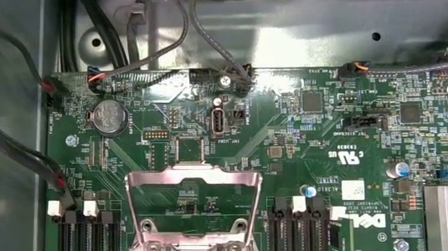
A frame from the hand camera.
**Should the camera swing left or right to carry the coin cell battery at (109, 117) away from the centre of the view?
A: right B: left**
A

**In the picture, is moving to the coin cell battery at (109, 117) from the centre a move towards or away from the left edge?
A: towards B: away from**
A

